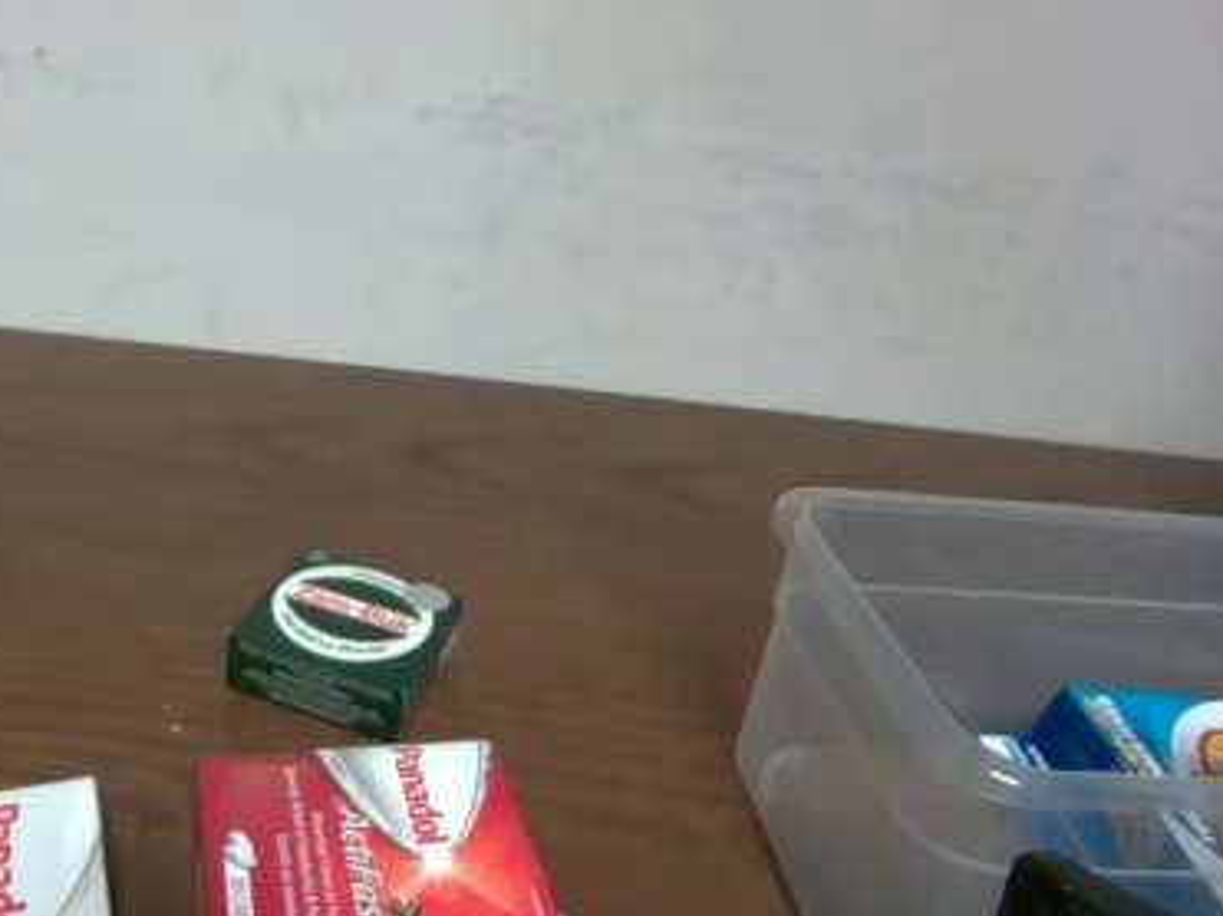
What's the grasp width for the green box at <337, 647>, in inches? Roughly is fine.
3 inches.
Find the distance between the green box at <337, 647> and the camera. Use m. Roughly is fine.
0.36 metres.
